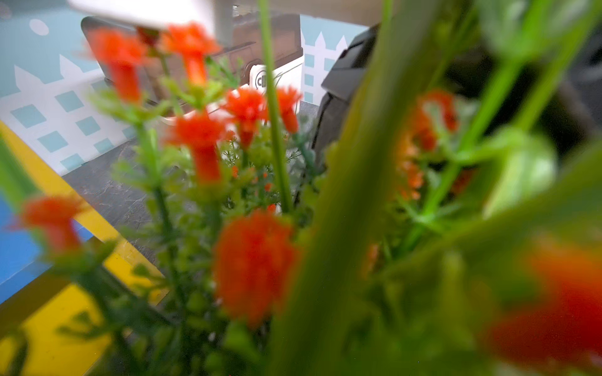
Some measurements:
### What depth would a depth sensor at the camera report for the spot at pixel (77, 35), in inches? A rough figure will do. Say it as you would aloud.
Fifteen inches

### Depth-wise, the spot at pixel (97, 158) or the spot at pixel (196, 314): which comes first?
The spot at pixel (196, 314)

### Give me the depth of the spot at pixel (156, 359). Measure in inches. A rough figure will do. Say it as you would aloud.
Three inches

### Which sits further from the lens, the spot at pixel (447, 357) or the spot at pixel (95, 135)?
The spot at pixel (95, 135)

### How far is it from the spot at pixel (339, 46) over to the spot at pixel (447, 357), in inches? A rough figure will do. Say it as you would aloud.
Twenty-four inches

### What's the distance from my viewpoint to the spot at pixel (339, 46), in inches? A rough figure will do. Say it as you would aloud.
Twenty-one inches

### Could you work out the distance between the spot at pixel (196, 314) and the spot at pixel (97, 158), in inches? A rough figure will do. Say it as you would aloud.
Twenty-one inches

